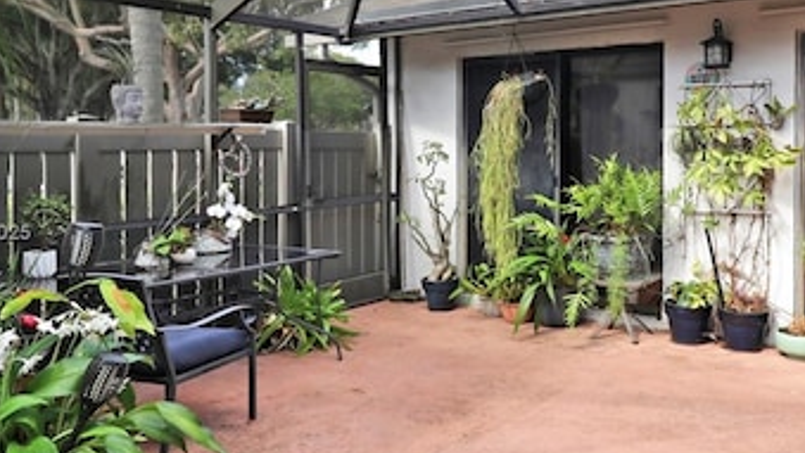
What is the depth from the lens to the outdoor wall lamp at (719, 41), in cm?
525.0
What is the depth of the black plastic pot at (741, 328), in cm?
509.0
